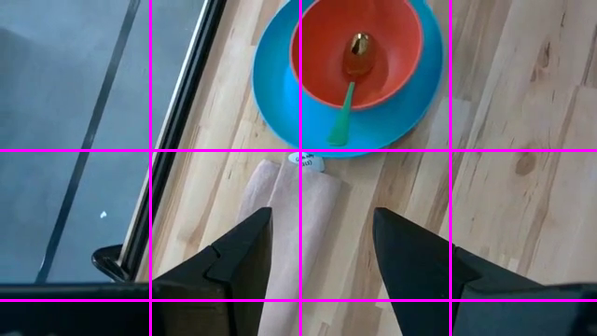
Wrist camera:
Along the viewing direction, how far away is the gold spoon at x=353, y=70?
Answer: The distance between the camera and the gold spoon at x=353, y=70 comes out to 0.403 meters.
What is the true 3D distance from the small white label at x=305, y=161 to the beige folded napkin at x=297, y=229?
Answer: The direct distance between the small white label at x=305, y=161 and the beige folded napkin at x=297, y=229 works out to 0.094 meters.
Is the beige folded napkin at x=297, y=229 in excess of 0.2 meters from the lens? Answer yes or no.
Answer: yes
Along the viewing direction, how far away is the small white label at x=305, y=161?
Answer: The distance between the camera and the small white label at x=305, y=161 comes out to 0.420 meters.
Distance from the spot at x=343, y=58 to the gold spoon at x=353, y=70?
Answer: A straight line from the gold spoon at x=353, y=70 to the spot at x=343, y=58 would be 0.022 meters long.
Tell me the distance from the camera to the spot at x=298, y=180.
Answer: The spot at x=298, y=180 is at a depth of 0.413 meters.
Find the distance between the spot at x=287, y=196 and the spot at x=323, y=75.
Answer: From the spot at x=287, y=196 to the spot at x=323, y=75 it is 0.170 meters.
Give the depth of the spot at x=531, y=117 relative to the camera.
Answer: From the viewpoint of this photo, the spot at x=531, y=117 is 0.355 meters away.
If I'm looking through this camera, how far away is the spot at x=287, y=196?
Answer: The z-distance from the camera to the spot at x=287, y=196 is 0.418 meters.
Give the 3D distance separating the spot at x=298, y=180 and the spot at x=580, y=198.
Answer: The real-world distance between the spot at x=298, y=180 and the spot at x=580, y=198 is approximately 0.323 meters.
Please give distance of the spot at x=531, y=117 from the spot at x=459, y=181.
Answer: Measured in 3D, the distance from the spot at x=531, y=117 to the spot at x=459, y=181 is 0.111 meters.
